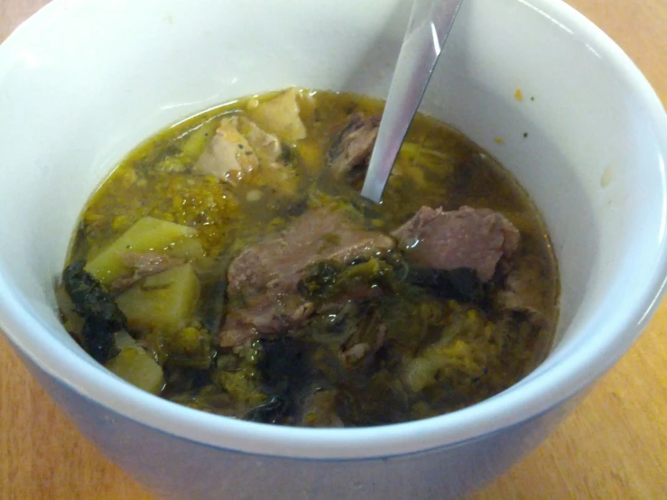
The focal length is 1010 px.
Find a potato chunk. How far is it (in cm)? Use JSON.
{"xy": [135, 243], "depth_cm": 21.9}
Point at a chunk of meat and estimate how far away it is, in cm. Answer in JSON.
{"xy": [287, 268], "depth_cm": 21.4}
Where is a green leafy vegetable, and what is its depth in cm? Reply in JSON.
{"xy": [94, 311], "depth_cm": 19.7}
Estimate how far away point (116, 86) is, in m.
0.23
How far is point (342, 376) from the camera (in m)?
0.20
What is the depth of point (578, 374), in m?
0.16
